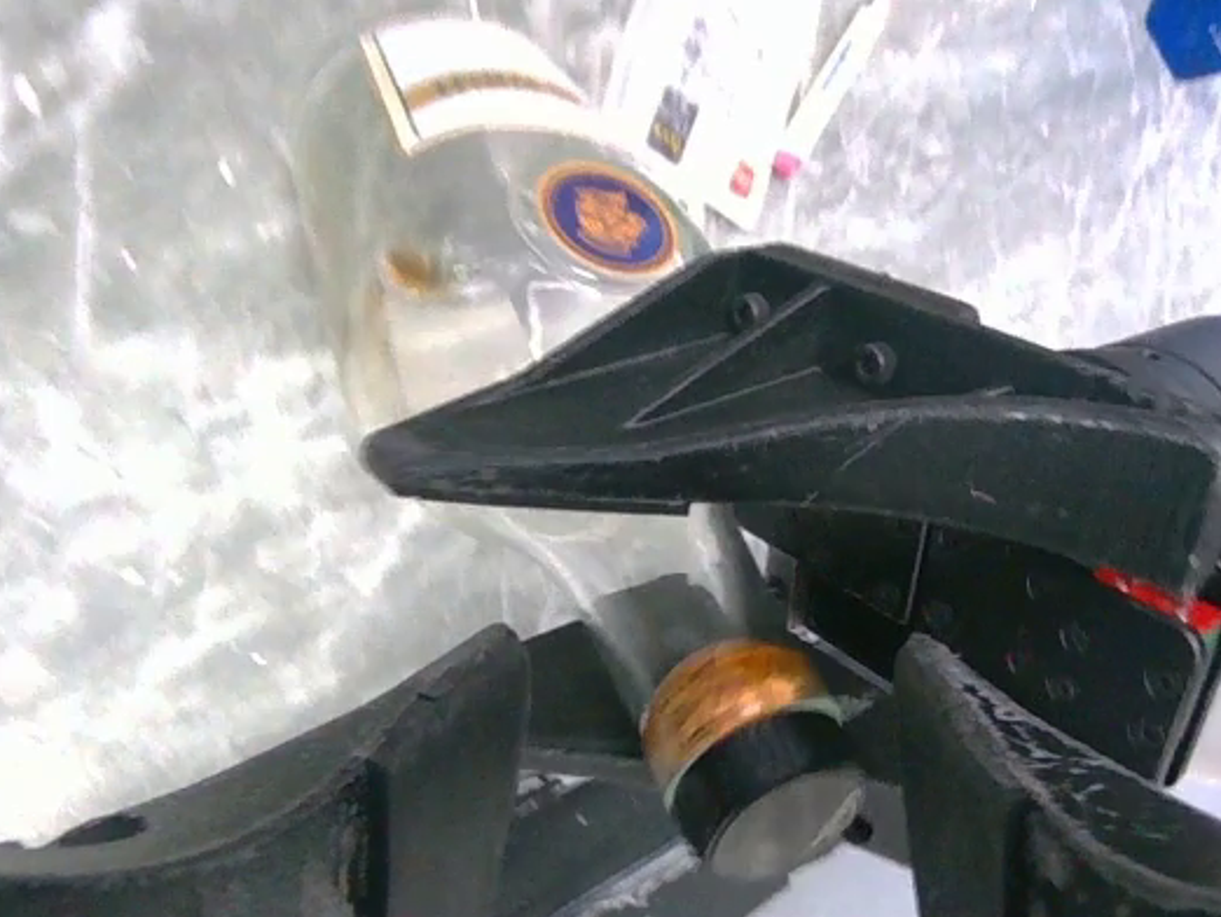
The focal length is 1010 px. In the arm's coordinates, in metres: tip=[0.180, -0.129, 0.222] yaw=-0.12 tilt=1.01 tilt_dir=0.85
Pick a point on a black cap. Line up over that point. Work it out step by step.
Black cap: pixel (770, 791)
Where the gripper would land: (709, 641)
Error right in the picture ≈ -0.002 m
Error up in the picture ≈ -0.018 m
Picture right, in the arm's axes = (cos(yaw), sin(yaw)) = (cos(-0.12), sin(-0.12)) = (0.993, -0.120)
Picture up, in the arm's axes = (-sin(yaw), cos(yaw)) = (0.120, 0.993)
Move = error right × picture right + error up × picture up = -0.002 × (0.993, -0.120) + (-0.018) × (0.120, 0.993) = (-0.004, -0.018) m
New position = tip + move = (0.180, -0.129) + (-0.004, -0.018) = (0.176, -0.147) m
Distance to move = √((-0.004)² + (-0.018)²) = 0.018 m
Lined up already (within 0.02 m)? 0.018 < 0.02, so yes
